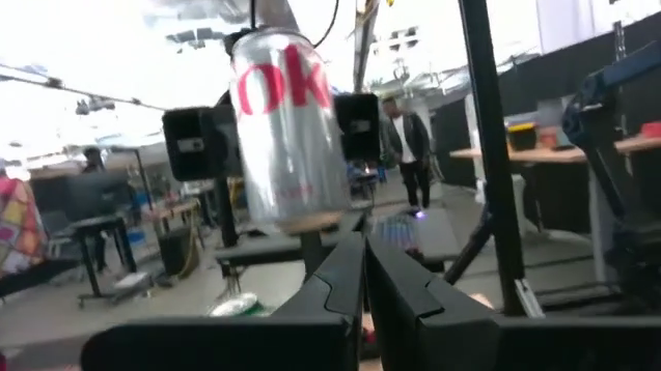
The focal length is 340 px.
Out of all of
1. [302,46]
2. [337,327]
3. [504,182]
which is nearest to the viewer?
[337,327]

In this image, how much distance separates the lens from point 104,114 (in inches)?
178.33

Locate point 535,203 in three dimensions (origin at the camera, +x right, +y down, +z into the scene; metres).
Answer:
(2.188, 0.194, 3.539)

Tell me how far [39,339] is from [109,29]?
112.85 inches

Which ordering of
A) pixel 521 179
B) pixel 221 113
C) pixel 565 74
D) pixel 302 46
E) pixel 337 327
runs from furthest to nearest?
1. pixel 521 179
2. pixel 565 74
3. pixel 221 113
4. pixel 302 46
5. pixel 337 327

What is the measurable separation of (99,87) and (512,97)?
14.966 feet

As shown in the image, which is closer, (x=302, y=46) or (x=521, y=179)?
(x=302, y=46)

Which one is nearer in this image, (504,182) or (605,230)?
(504,182)

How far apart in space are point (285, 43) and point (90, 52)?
13.456 ft

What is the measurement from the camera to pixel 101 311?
3.321 metres

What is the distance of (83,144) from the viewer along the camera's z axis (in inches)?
174.37

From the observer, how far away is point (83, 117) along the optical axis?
444.5 centimetres

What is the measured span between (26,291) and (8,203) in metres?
1.164

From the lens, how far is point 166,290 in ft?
11.920

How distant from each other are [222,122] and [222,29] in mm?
3821

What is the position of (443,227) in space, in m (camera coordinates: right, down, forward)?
(0.405, 0.151, 1.199)

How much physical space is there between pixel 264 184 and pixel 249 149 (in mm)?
24

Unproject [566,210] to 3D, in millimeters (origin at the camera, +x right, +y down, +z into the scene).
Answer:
(2294, 248, 3226)

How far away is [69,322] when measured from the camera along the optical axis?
3.155 m

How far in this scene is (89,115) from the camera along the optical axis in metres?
4.469

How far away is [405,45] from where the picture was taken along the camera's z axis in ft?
14.980

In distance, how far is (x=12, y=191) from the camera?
414.1cm

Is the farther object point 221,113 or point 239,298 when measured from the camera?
point 239,298
